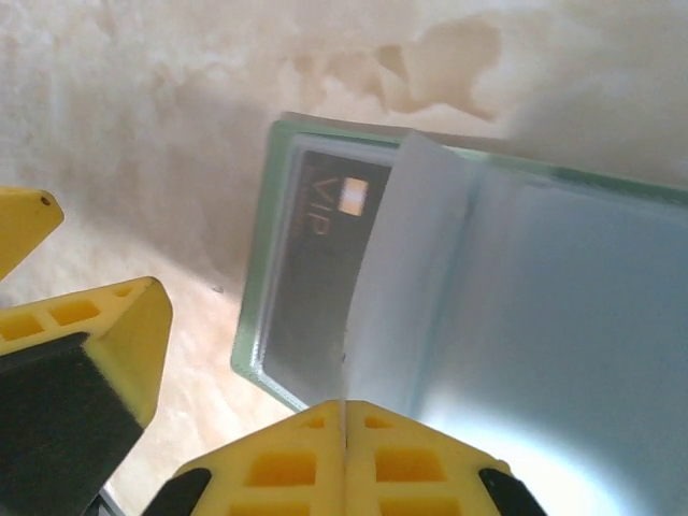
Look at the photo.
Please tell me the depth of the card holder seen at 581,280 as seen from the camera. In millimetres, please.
105 mm.
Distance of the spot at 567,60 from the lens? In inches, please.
4 in.
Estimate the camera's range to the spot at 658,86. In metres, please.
0.10 m.
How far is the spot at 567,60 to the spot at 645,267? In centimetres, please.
5 cm.
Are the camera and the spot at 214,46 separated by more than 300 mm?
No.
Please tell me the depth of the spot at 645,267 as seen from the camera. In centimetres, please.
10 cm.
